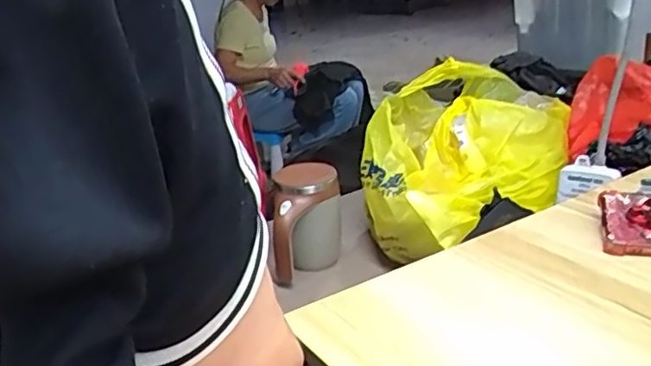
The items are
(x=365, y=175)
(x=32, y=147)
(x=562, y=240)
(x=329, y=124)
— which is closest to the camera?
(x=32, y=147)

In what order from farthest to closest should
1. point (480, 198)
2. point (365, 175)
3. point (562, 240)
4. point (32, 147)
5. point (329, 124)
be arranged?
point (329, 124) > point (365, 175) > point (480, 198) > point (562, 240) > point (32, 147)

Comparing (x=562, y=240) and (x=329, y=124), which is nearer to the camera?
(x=562, y=240)

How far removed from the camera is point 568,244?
0.52m

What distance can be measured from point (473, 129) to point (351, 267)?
0.880 ft

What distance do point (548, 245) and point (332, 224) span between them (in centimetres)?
39.2

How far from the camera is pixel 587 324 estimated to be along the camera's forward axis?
434 mm

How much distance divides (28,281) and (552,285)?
40.4cm

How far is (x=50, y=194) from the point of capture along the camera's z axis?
0.496ft

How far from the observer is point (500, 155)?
2.779ft

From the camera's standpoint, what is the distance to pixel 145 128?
0.17 meters

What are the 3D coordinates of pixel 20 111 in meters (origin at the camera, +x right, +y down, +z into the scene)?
(-0.075, -0.017, 0.154)

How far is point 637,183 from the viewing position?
0.59 meters

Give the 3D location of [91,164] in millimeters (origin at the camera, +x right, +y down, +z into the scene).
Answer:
(-60, -5, 161)

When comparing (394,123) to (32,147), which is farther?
(394,123)

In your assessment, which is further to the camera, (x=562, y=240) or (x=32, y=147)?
(x=562, y=240)

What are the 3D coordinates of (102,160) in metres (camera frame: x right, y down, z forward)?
(-0.058, -0.006, 0.163)

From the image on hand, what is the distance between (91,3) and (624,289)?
0.42m

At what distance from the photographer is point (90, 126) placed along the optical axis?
163 mm

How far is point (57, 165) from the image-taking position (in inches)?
6.12

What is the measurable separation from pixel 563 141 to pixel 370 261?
0.33 meters

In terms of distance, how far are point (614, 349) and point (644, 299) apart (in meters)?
0.05

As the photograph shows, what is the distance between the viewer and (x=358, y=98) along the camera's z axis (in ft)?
8.14
